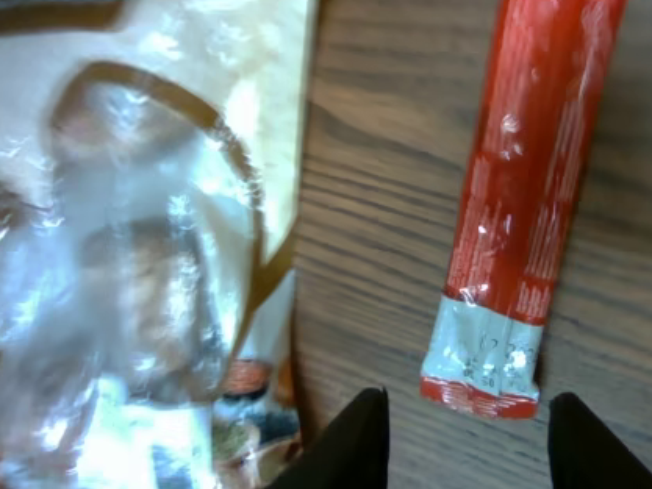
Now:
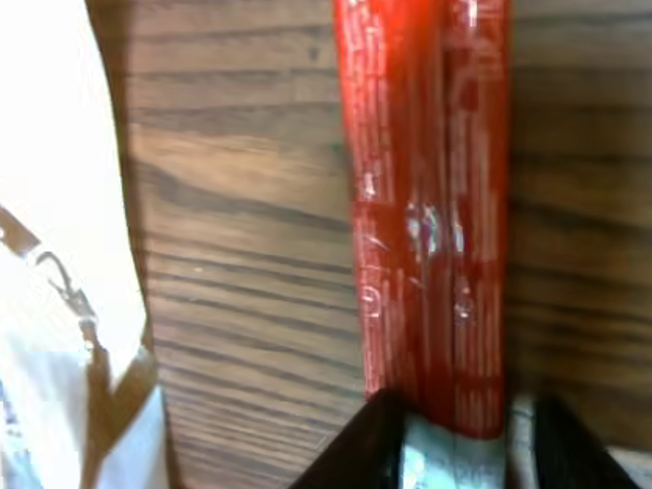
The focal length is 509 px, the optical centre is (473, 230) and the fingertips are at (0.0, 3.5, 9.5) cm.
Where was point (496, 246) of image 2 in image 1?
[573, 190]
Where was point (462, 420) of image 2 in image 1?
[522, 308]
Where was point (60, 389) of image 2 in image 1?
[234, 257]
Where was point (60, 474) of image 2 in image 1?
[227, 315]
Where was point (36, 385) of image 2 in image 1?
[220, 249]
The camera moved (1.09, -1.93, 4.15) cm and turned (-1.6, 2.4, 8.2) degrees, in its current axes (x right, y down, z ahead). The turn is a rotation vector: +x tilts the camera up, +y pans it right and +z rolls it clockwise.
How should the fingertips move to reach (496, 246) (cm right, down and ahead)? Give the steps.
Match in image 1: (573, 190)
Lens distortion: small
With the camera's turn undone = (573, 190) rotated by (1.6, -2.4, -8.2) degrees = (544, 164)
Parallax in y = 164 - 246 = -82 px
Pixels from centre = 164 - 230 = -66 px
Depth = (focal length · move down - pixels from centre · move ahead) / parallax = (509 · (-1.93) - (-66) · 4.15) / (-82) = (-982.37 - (-273.9)) / (-82) = -708.47 / (-82) = 8.6 cm
Right of the camera = (x - centre x) · depth / focal length = (496 - 473) · 8.6 / 509 = 0.4 cm
Down from the camera = (y - centre y) · depth / focal length = (246 - 230) · 8.6 / 509 = 0.3 cm
From the fingertips = (right, down, depth) - fingertips = (0.4, 0.3, 8.6) - (0.0, 3.5, 9.5) = (0.4, -3.2, -0.9) cm
Between the fingers? no
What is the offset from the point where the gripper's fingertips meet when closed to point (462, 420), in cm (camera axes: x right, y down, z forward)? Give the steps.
Match in image 1: (522, 308)
Lens distortion: small
With the camera's turn undone = (522, 308) rotated by (1.6, -2.4, -8.2) degrees = (510, 287)
Parallax in y = 287 - 420 = -133 px
Pixels from centre = 287 - 230 = 57 px
Depth = (focal length · move down - pixels from centre · move ahead) / parallax = (509 · (-1.93) - 57 · 4.15) / (-133) = (-982.37 - 236.55) / (-133) = -1218.92 / (-133) = 9.2 cm
Right of the camera = (x - centre x) · depth / focal length = (462 - 473) · 9.2 / 509 = -0.2 cm
Down from the camera = (y - centre y) · depth / focal length = (420 - 230) · 9.2 / 509 = 3.4 cm
From the fingertips = (right, down, depth) - fingertips = (-0.2, 3.4, 9.2) - (0.0, 3.5, 9.5) = (-0.2, -0.1, -0.3) cm
Between the fingers? yes
